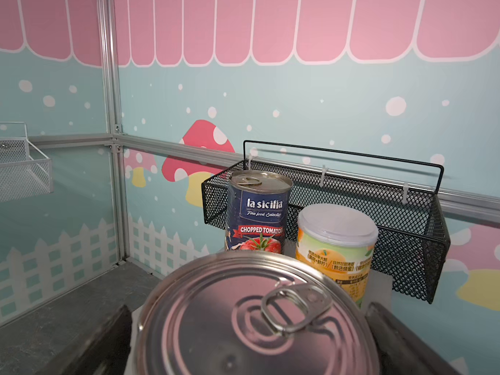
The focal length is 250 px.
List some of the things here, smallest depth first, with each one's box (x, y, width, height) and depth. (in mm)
- yellow can with lid: [296, 204, 82, 103]; 214 mm
- chopped tomato can: [225, 170, 68, 83]; 252 mm

